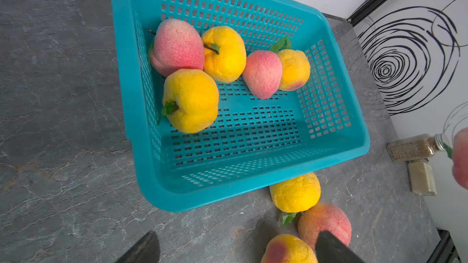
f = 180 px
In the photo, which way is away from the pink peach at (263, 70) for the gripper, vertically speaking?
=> Down.
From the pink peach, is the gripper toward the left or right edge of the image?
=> Left.
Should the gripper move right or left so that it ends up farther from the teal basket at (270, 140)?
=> Left.
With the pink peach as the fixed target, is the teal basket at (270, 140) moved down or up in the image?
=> Up.
